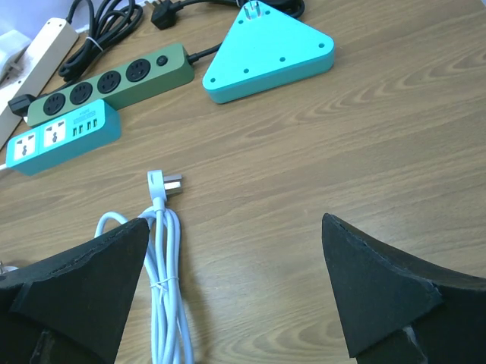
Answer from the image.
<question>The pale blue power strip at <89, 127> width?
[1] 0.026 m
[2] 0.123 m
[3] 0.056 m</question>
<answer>3</answer>
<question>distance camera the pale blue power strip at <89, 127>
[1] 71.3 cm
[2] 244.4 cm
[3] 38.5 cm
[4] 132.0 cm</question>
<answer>3</answer>
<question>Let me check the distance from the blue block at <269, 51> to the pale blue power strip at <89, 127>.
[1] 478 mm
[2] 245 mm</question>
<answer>2</answer>
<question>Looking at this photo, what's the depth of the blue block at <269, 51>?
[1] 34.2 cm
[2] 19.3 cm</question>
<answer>1</answer>
